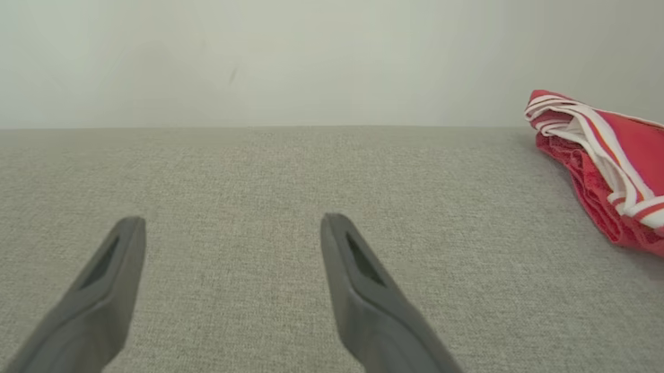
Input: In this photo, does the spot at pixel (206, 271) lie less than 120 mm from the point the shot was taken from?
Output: no
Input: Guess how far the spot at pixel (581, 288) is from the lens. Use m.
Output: 0.221 m
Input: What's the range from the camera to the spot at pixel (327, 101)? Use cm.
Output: 55.2 cm
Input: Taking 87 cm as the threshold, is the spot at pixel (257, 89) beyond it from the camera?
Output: no
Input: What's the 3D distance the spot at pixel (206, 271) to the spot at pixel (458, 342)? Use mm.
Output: 117 mm
